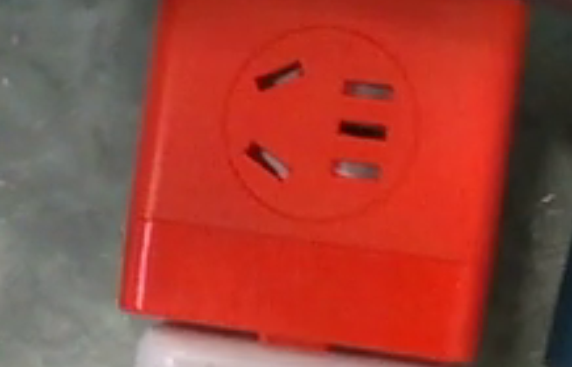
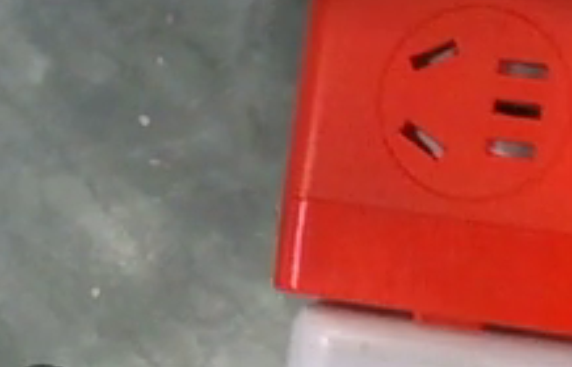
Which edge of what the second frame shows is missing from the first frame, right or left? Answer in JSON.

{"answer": "left"}

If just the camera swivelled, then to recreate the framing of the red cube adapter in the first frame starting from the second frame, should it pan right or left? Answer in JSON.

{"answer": "right"}

